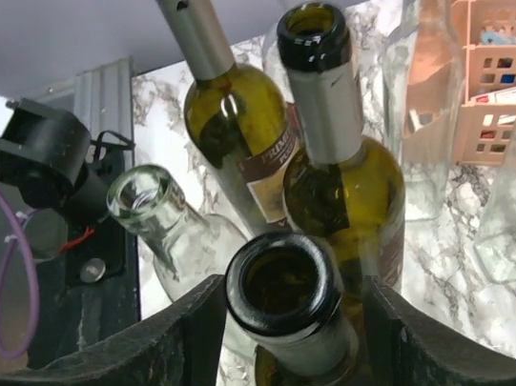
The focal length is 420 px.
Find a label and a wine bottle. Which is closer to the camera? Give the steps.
Label: pixel (262, 169), depth ≈ 30.3 cm
Wine bottle: pixel (234, 109), depth ≈ 27.0 cm
Compare the depths: 27.0 < 30.3
Answer: wine bottle
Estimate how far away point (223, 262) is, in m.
0.218
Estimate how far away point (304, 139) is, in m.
0.202
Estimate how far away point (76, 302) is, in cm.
45.4
